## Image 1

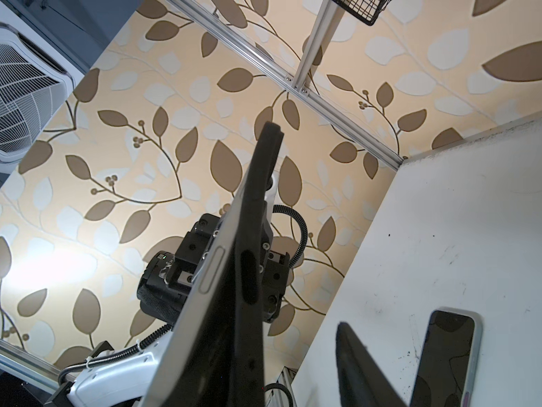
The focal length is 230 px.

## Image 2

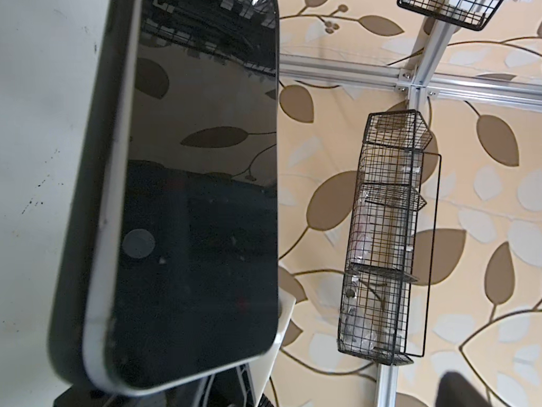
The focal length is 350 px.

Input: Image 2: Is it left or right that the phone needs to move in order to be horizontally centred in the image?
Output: right
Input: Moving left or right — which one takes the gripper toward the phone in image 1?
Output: right
